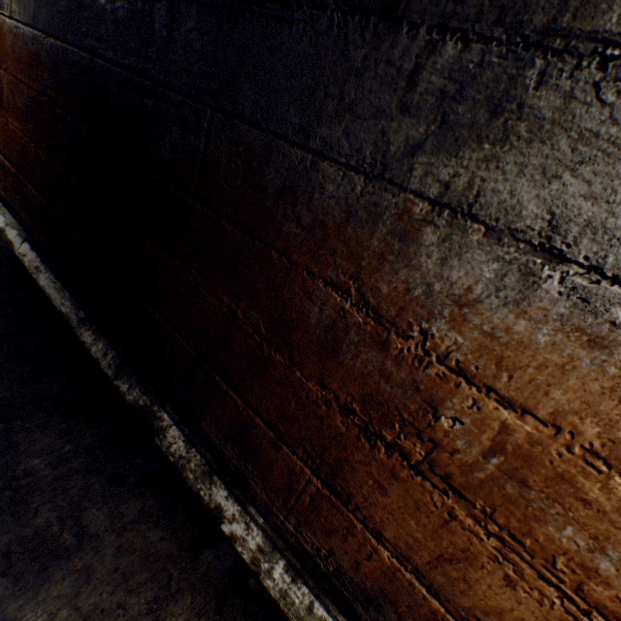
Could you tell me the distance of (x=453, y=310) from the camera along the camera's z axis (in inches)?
30.8

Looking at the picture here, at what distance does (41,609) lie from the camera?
1039 mm

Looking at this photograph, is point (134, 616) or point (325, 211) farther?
point (134, 616)

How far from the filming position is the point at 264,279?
44.7 inches

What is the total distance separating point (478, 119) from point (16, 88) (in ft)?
10.1

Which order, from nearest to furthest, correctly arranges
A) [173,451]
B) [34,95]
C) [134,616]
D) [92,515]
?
[134,616] → [92,515] → [173,451] → [34,95]

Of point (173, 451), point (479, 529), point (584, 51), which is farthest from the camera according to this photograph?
point (173, 451)

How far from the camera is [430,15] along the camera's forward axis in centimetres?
71

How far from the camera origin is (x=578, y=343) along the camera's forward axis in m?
0.65

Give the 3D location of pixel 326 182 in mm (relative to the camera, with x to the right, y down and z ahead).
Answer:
(48, -381, 926)

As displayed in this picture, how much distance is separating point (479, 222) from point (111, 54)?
1.82 m

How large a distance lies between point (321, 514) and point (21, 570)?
1.08 metres

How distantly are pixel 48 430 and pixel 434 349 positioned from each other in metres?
1.82

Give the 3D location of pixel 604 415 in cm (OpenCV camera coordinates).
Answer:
(61, 22, 65)

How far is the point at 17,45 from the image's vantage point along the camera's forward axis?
2.05m

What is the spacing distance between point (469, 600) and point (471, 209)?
3.54ft

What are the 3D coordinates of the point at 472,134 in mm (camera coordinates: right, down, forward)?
(364, -396, 699)

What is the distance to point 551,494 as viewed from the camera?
2.38 feet

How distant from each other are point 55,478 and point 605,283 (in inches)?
79.5

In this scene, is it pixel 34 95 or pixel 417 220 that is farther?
pixel 34 95

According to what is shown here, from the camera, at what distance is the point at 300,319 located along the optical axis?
1069mm

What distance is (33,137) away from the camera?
216 centimetres

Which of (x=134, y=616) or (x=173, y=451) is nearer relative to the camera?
(x=134, y=616)
